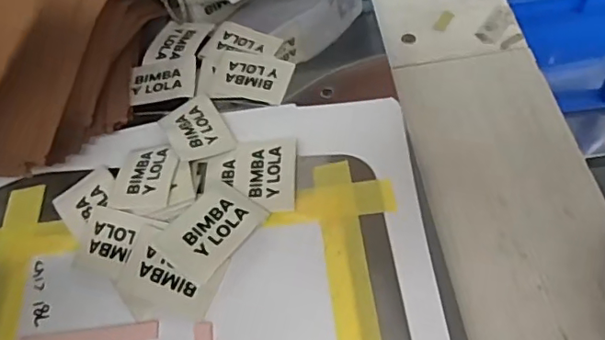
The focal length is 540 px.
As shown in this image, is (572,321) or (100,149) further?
(100,149)

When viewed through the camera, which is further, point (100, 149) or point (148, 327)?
point (100, 149)

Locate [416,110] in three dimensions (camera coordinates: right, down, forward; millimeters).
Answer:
(86, -45, 409)

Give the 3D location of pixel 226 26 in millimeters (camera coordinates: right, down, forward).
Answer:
(-62, -118, 447)

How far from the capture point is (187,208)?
34.5cm

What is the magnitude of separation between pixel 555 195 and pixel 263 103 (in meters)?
0.211

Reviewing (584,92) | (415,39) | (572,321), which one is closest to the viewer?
(572,321)

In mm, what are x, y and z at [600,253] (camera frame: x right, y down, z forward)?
(181, 50, 329)

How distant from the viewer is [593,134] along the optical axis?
67.0cm

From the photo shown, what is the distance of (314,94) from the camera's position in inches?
20.75

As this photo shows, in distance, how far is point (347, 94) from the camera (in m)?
0.528

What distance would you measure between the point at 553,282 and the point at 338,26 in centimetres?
32.8

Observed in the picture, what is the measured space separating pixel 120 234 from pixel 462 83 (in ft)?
0.893

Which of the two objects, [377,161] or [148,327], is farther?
[377,161]

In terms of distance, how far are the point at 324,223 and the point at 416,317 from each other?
78mm

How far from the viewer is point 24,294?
0.337 metres

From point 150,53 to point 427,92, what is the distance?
0.730 feet

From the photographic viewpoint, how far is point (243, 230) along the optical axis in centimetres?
33.8

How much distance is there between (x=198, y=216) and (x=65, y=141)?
0.109m

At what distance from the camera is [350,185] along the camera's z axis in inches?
13.98

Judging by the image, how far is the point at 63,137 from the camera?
36.7 centimetres

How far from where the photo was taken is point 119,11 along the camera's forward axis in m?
0.422

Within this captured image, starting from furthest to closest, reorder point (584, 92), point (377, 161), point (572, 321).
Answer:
point (584, 92)
point (377, 161)
point (572, 321)
